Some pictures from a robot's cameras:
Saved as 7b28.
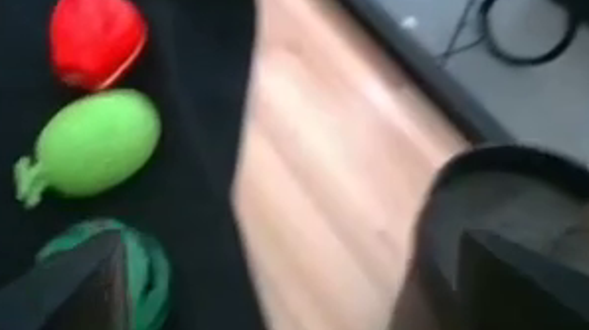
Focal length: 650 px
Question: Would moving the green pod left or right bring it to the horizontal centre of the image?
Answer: right

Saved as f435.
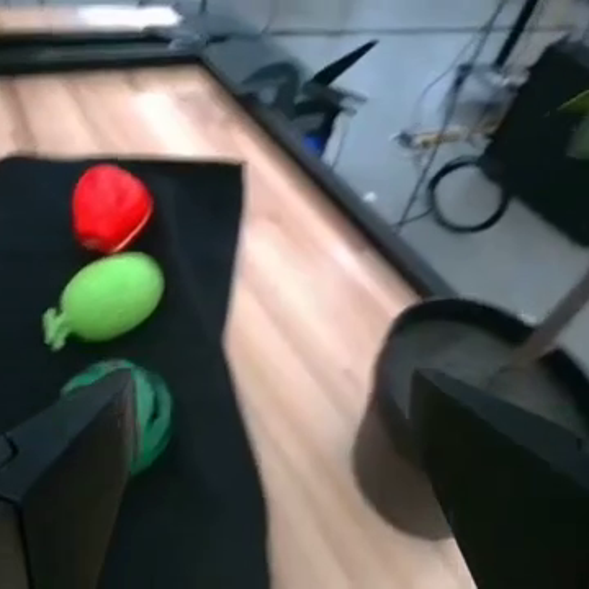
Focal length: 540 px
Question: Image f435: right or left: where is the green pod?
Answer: left

